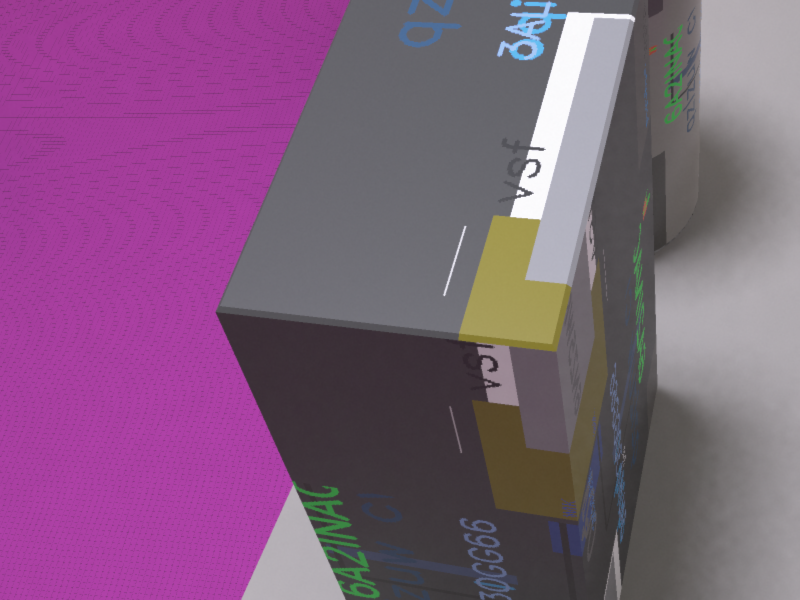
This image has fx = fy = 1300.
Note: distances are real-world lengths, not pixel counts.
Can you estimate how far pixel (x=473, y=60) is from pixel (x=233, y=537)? 61.6 in
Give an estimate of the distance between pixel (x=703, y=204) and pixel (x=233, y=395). 60.5 in
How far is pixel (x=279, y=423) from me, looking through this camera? 9.8 in
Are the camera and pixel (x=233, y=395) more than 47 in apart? Yes
